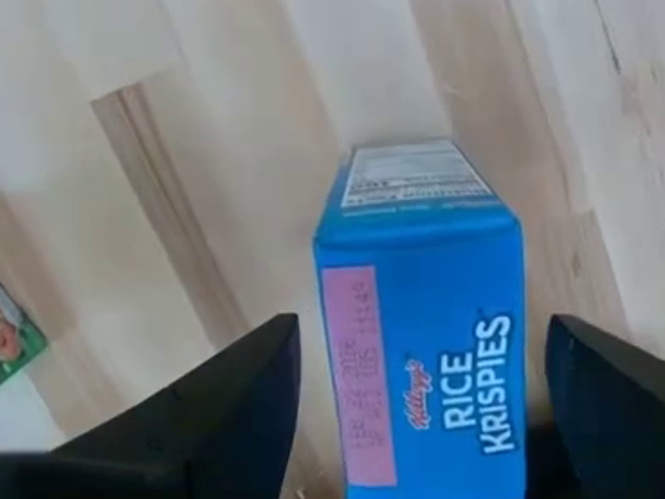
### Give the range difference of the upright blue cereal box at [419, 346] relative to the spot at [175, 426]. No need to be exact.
2 in farther.

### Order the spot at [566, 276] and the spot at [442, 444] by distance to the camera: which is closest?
The spot at [442, 444] is closest.

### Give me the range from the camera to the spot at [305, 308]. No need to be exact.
10 in or so.

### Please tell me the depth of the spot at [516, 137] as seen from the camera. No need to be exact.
The spot at [516, 137] sits about 9 in away.

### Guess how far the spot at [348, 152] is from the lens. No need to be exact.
Maybe 9 in.

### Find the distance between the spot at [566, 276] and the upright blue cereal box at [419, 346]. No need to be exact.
Around 6 in.

